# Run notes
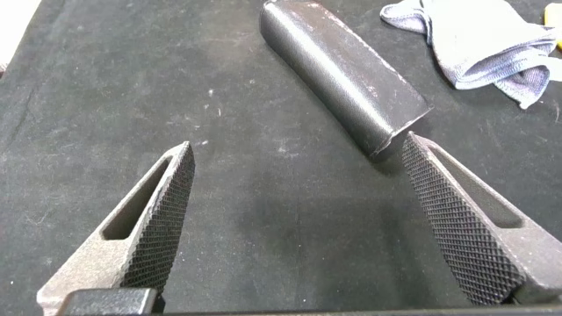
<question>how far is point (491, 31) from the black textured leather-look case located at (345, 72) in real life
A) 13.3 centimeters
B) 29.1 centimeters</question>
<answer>A</answer>
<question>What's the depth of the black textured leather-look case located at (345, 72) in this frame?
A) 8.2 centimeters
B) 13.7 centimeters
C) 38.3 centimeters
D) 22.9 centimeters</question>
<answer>D</answer>
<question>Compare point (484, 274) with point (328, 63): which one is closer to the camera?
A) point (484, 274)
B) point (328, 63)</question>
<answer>A</answer>
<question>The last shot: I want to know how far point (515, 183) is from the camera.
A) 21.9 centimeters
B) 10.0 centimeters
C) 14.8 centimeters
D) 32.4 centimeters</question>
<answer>A</answer>
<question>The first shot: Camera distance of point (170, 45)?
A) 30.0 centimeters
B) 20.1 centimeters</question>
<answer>A</answer>
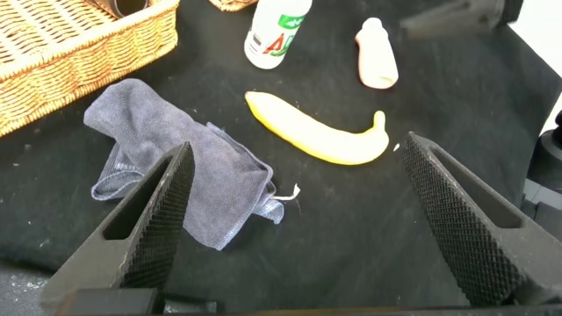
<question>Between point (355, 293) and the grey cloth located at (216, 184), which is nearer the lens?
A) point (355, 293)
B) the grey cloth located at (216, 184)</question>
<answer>B</answer>
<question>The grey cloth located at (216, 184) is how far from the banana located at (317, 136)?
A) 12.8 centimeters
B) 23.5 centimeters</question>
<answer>A</answer>
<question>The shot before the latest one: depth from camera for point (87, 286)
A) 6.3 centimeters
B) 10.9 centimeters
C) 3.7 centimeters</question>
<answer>A</answer>
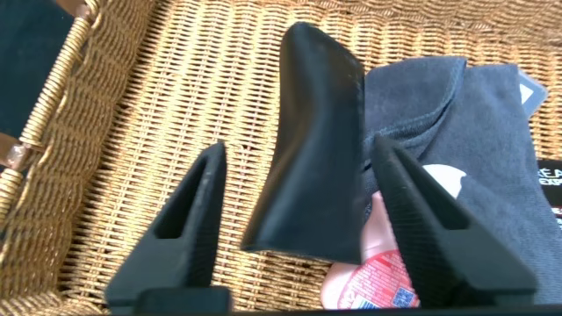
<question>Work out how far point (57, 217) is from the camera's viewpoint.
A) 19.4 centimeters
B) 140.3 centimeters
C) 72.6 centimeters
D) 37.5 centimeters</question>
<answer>A</answer>
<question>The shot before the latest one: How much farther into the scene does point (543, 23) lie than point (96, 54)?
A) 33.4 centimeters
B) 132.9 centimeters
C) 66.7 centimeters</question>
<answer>A</answer>
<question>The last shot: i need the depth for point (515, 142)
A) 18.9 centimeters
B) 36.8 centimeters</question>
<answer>A</answer>
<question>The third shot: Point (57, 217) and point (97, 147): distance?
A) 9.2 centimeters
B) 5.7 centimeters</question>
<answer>B</answer>
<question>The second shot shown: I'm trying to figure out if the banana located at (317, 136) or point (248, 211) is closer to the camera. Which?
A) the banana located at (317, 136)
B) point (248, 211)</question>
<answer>B</answer>
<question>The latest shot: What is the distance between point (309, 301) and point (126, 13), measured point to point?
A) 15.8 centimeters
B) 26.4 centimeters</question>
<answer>B</answer>
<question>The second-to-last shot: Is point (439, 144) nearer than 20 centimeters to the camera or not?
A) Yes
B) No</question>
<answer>B</answer>
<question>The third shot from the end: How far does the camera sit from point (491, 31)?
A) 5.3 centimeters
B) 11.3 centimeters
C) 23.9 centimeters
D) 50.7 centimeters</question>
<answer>C</answer>
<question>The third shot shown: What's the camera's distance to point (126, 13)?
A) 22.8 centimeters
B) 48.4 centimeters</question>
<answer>A</answer>
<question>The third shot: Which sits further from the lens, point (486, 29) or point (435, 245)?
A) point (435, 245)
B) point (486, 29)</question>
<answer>B</answer>
